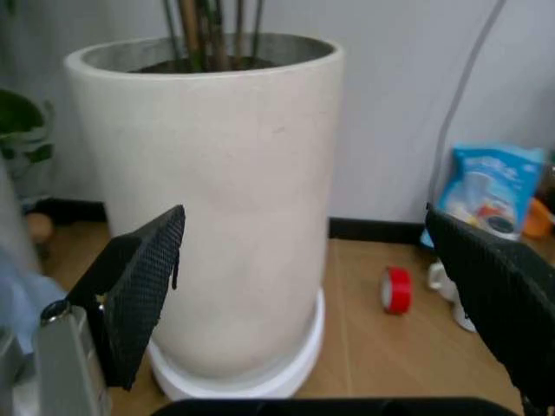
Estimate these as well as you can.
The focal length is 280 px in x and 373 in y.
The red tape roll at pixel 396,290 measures 7.8 cm across.
